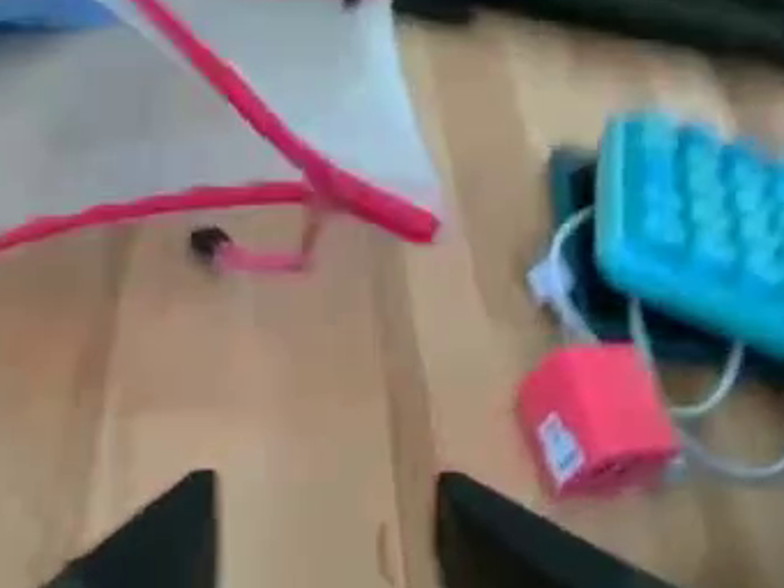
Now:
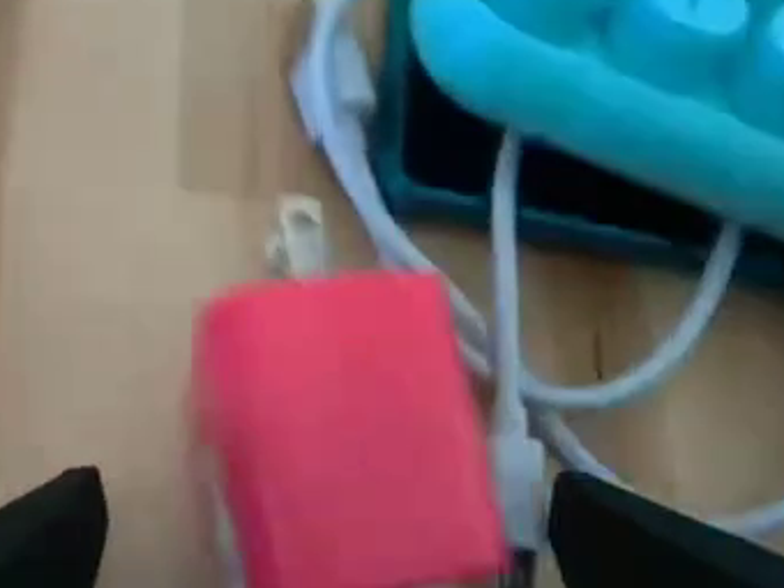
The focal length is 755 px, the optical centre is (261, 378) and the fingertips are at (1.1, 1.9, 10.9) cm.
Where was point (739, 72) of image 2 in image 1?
[738, 277]
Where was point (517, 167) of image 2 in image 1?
[641, 313]
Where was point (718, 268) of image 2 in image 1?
[734, 359]
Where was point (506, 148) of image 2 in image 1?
[633, 307]
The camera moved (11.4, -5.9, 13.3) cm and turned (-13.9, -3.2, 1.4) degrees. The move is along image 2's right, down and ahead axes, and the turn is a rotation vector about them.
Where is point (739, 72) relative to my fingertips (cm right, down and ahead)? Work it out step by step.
In image 1: (738, 277)
Lens distortion: small
Corrected for the turn = (738, 277) rotated by (13.9, 3.2, -1.4) degrees = (830, 58)
Parallax in x = 830 - 739 = 91 px
Pixels from centre = 830 - 261 = 569 px
Depth = (focal length × move right - pixels from centre × move ahead) / parallax = (755 × 11.4 - 569 × 13.3) / 91 = (8607 - 7567.7) / 91 = 1039.3 / 91 = 11.4 cm
Right of the camera = (x - centre x) × depth / focal length = (739 - 261) × 11.4 / 755 = 7.2 cm
Down from the camera = (y - centre y) × depth / focal length = (72 - 378) × 11.4 / 755 = -4.6 cm
Offset = (right, down, depth) - fingertips = (7.2, -4.6, 11.4) - (1.1, 1.9, 10.9) = (6.1, -6.5, 0.5) cm
Is that point where the fingertips would close? no
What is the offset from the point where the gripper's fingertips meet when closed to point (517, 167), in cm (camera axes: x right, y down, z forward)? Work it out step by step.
In image 1: (641, 313)
Lens distortion: small
Corrected for the turn = (641, 313) rotated by (13.9, 3.2, -1.4) degrees = (714, 104)
Parallax in x = 714 - 517 = 197 px
Pixels from centre = 714 - 261 = 453 px
Depth = (focal length × move right - pixels from centre × move ahead) / parallax = (755 × 11.4 - 453 × 13.3) / 197 = (8607 - 6024.9) / 197 = 2582.1 / 197 = 13.1 cm
Right of the camera = (x - centre x) × depth / focal length = (517 - 261) × 13.1 / 755 = 4.4 cm
Down from the camera = (y - centre y) × depth / focal length = (167 - 378) × 13.1 / 755 = -3.7 cm
Offset = (right, down, depth) - fingertips = (4.4, -3.7, 13.1) - (1.1, 1.9, 10.9) = (3.3, -5.6, 2.2) cm
Is that point where the fingertips would close? no
